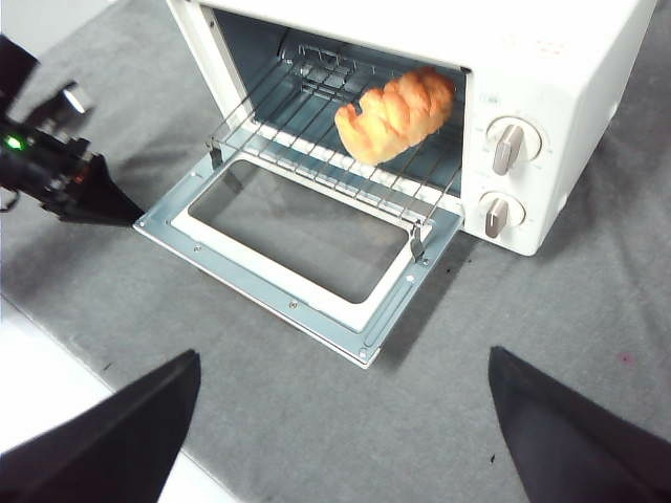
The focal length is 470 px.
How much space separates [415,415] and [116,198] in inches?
14.48

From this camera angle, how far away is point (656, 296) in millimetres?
393

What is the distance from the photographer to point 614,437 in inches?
3.09

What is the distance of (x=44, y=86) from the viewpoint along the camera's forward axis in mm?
742

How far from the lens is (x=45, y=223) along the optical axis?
1.871ft

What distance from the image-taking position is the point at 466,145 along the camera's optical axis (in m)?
0.346

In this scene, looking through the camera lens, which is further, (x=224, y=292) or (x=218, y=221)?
(x=218, y=221)

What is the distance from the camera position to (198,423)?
403 mm

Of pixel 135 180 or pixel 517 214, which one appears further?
pixel 135 180

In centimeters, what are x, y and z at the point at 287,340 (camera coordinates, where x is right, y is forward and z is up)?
(-5.1, 43.3, -8.3)

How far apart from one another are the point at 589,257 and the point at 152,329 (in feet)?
1.358

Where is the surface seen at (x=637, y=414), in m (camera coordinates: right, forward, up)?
(0.215, 0.348, -0.121)

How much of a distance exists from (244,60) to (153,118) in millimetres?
214

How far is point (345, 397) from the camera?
1.292ft

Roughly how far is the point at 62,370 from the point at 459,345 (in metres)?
0.373

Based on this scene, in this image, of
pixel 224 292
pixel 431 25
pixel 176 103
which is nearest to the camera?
pixel 431 25

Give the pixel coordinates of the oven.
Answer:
(566,63)

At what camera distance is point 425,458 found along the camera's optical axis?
0.358 m
